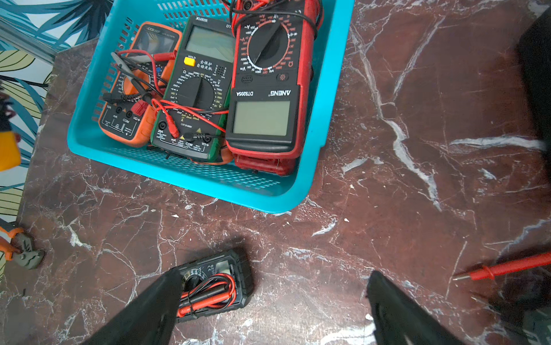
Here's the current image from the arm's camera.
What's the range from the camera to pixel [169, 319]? I'd say 8.6 cm.
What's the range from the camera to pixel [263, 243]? I'd say 27.0 cm.
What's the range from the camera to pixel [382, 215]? I'd say 23.3 cm.
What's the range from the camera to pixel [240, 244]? I'd say 28.0 cm.
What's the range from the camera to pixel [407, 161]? I'd say 23.4 cm.
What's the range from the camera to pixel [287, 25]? I'd say 19.6 cm.
